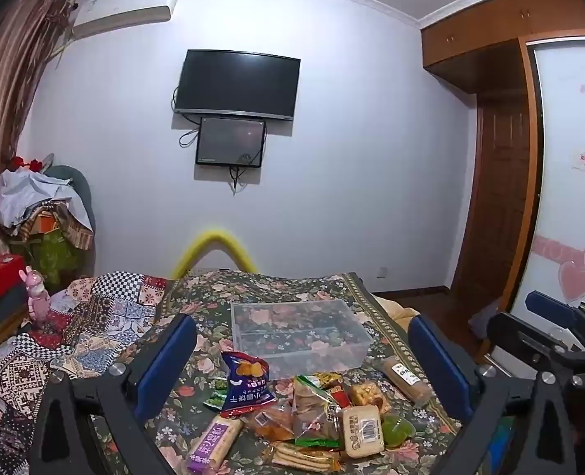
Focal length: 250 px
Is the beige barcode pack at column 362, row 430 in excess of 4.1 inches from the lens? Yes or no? yes
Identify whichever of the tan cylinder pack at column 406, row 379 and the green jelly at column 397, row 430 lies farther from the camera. the tan cylinder pack
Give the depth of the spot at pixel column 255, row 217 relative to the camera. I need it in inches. about 62.7 inches
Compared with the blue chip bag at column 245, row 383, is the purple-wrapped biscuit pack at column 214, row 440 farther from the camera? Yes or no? no
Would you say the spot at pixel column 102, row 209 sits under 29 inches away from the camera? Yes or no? no
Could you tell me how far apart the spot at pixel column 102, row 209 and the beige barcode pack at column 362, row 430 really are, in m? about 1.753 meters
